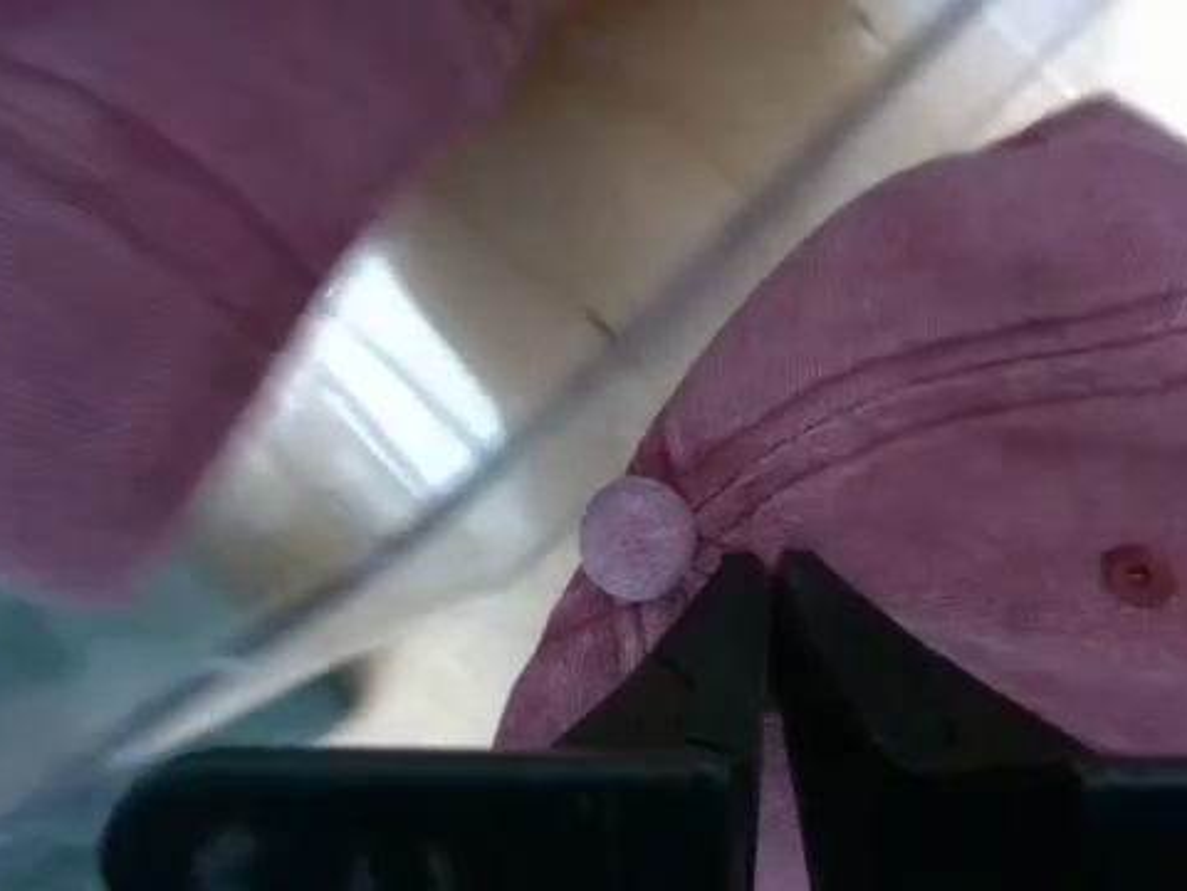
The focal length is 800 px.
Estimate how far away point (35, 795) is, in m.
0.179
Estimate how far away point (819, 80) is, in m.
0.173
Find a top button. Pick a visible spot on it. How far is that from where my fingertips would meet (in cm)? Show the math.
Where the fingertips would meet: pixel (766, 594), depth ≈ 11.0 cm
Top button: pixel (634, 538), depth ≈ 10.6 cm
Forward = object depth − fingertip depth = 10.6 − 11.0 = -0.4 cm
Right of the fingertips ≈ -1.8 cm
Down from the fingertips ≈ -0.8 cm
Straight-line distance = √(forward² + right² + down²) = √((-0.4)² + (-1.8)² + (-0.8)²) = 2.0 cm
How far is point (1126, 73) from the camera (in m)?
0.163
